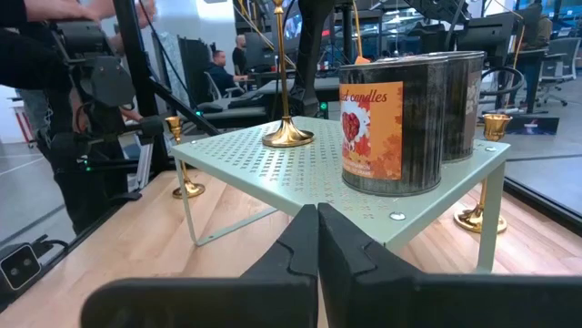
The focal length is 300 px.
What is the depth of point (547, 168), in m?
2.658
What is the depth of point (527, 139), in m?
3.476
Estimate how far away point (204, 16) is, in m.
3.832
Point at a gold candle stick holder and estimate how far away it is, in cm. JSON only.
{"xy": [467, 217], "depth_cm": 44.0}
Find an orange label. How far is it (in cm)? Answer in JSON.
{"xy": [370, 100], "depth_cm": 19.2}
